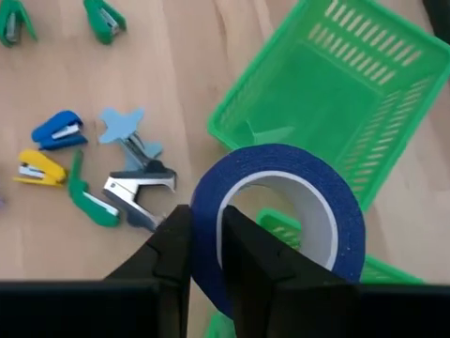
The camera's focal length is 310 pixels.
length of the blue stapler at [56, 135] (millimetres): 38
required jaw opening for the yellow stapler at [42, 172] (millimetres): 21
object width the blue stapler at [56, 135] (millimetres): 26
